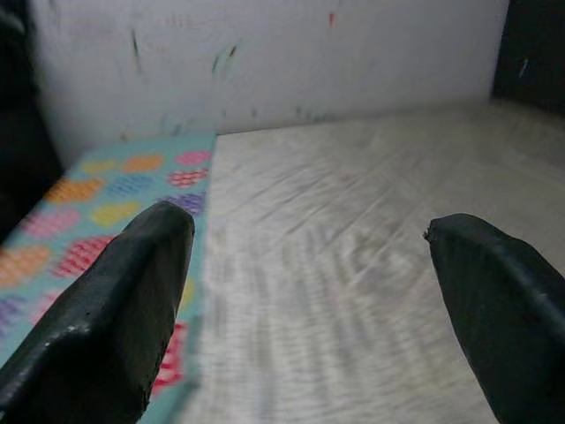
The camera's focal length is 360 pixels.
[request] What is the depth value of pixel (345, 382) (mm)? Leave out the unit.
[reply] 493
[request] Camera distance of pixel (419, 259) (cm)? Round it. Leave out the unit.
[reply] 70
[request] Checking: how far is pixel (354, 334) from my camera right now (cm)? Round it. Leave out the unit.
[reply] 56
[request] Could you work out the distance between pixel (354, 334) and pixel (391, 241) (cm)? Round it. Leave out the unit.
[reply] 26
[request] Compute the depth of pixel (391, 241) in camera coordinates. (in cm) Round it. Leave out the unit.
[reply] 75
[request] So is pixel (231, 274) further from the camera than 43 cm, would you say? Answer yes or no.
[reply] Yes
